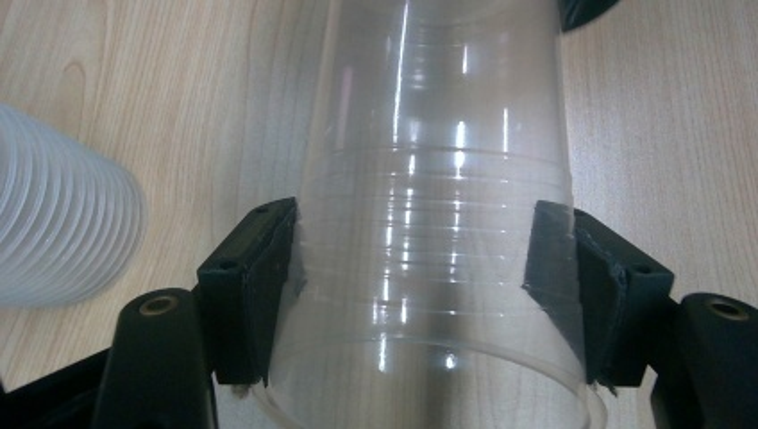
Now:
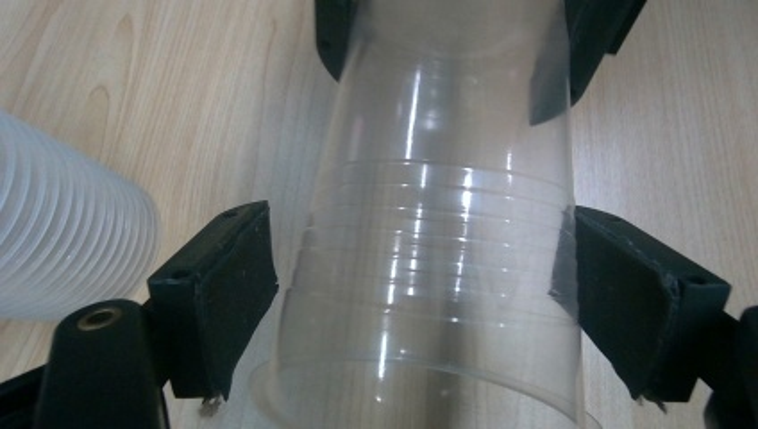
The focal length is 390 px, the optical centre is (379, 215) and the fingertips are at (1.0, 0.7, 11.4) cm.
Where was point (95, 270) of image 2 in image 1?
[77, 253]
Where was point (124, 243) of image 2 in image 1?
[107, 225]
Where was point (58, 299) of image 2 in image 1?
[40, 283]
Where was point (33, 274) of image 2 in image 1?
[10, 258]
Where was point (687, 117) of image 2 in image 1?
[688, 77]
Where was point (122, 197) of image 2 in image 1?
[104, 177]
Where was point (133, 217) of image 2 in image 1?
[116, 197]
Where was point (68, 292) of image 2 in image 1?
[50, 276]
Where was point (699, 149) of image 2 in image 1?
[701, 110]
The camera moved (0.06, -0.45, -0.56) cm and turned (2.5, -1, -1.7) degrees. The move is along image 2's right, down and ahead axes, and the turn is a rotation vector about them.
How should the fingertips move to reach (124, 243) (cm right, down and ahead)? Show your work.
Match in image 1: (107, 225)
Lens distortion: small
Without the rotation = (107, 225) rotated by (-2.5, 1, 1.7) degrees = (116, 234)
Disparity in y = 234 - 243 = -9 px, too small to triangulate
Depth by eye ~ 16.3 cm
Right of the camera = (x - centre x) * depth / focal length = (124 - 379) * 16.3 / 390 = -10.7 cm
Down from the camera = (y - centre y) * depth / focal length = (243 - 215) * 16.3 / 390 = 1.2 cm
Offset = (right, down, depth) - fingertips = (-10.7, 1.2, 16.3) - (1.0, 0.7, 11.4) = (-11.7, 0.5, 4.9) cm
Between the fingers? no
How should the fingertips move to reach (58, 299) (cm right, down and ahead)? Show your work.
Match in image 1: (40, 283)
Lens distortion: small
Without the rotation = (40, 283) rotated by (-2.5, 1, 1.7) degrees = (47, 290)
Disparity in x = 47 - 58 = -11 px
Pixels from centre = 47 - 379 = -332 px
Depth = (focal length * move right - pixels from centre * move ahead) / disparity = (390 * 0.06 - (-332) * (-0.56)) / (-11) = (23.4 - 185.92) / (-11) = -162.52 / (-11) = 14.8 cm
Right of the camera = (x - centre x) * depth / focal length = (58 - 379) * 14.8 / 390 = -12.2 cm
Down from the camera = (y - centre y) * depth / focal length = (299 - 215) * 14.8 / 390 = 3.2 cm
Offset = (right, down, depth) - fingertips = (-12.2, 3.2, 14.8) - (1.0, 0.7, 11.4) = (-13.2, 2.5, 3.4) cm
Between the fingers? no
